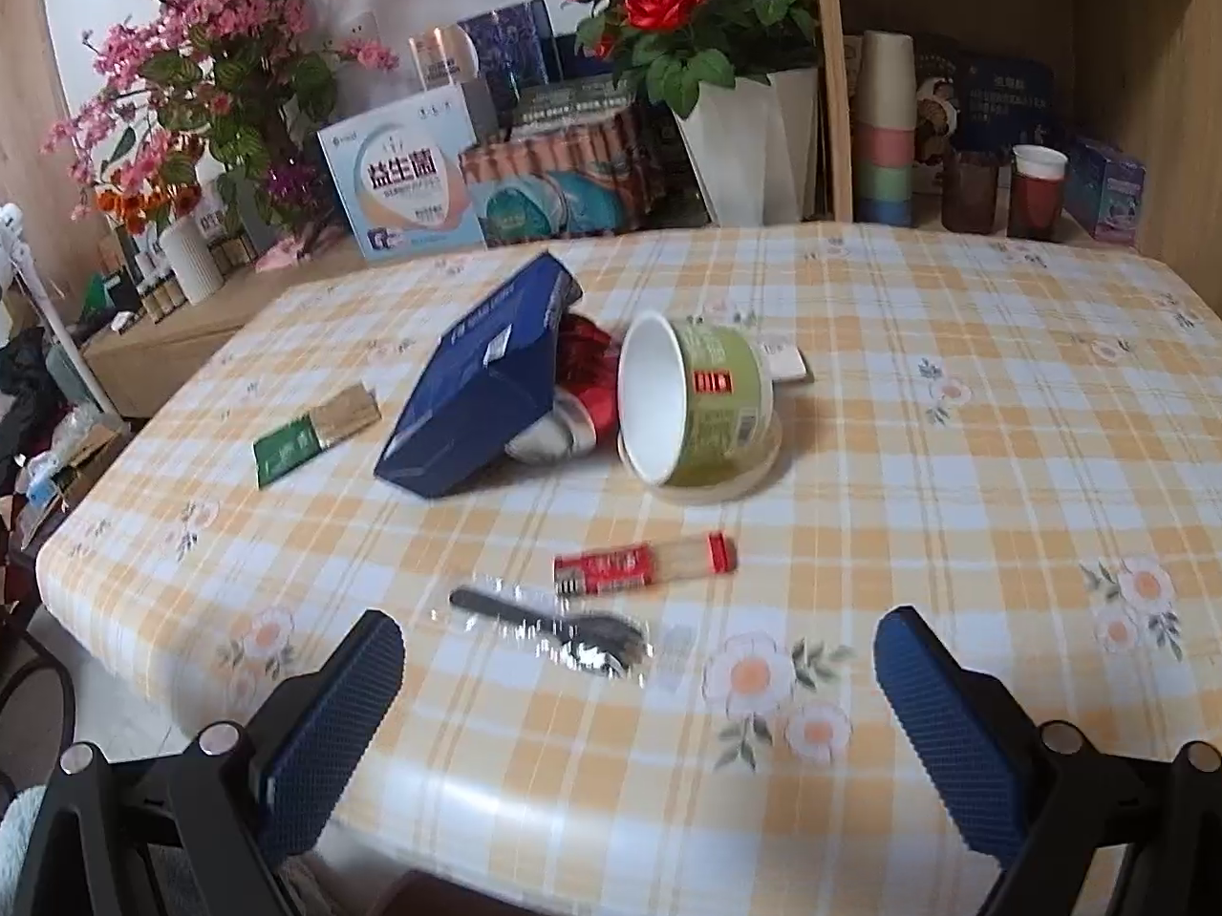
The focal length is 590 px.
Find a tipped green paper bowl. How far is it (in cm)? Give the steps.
Location: (696, 411)
Edge pixels: (698, 321), (698, 491)
Apparent size = 491 − 321 = 170 px
Actual size ≈ 8.5 cm
Depth = focal length × actual size / apparent size = 590 × 8.5 / 170 = 29.5 cm
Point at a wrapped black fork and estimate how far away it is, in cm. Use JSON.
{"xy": [554, 630], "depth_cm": 26.7}
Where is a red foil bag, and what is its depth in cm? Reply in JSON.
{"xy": [580, 374], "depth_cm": 35.3}
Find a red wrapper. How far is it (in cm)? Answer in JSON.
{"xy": [645, 563], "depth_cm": 27.9}
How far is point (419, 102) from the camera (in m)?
0.646
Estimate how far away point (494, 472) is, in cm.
36.1
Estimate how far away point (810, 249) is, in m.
0.527
